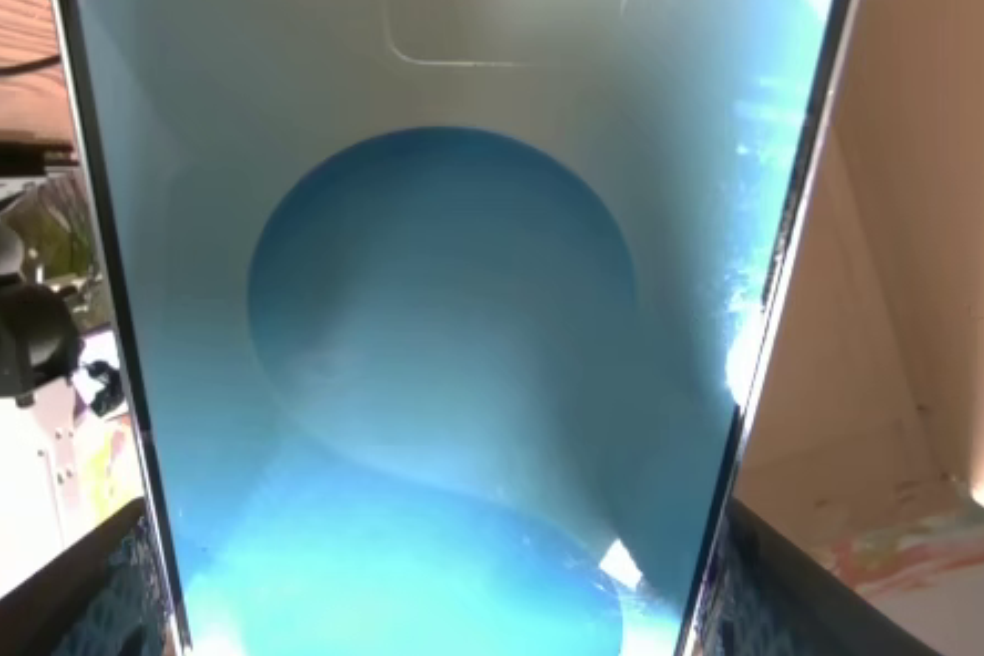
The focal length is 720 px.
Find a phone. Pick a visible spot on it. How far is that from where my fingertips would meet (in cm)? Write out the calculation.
Where the fingertips would meet: pixel (435, 533), depth ≈ 9.5 cm
Phone: pixel (453, 89), depth ≈ 6.5 cm
Ahead = object depth − fingertip depth = 6.5 − 9.5 = -3.0 cm
Right of the fingertips ≈ 0.2 cm
Down from the fingertips ≈ -5.1 cm
Straight-line distance = √(ahead² + right² + down²) = √((-3.0)² + 0.2² + (-5.1)²) = 5.9 cm
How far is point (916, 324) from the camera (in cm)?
89.6
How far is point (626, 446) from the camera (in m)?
0.081
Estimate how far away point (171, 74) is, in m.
0.064
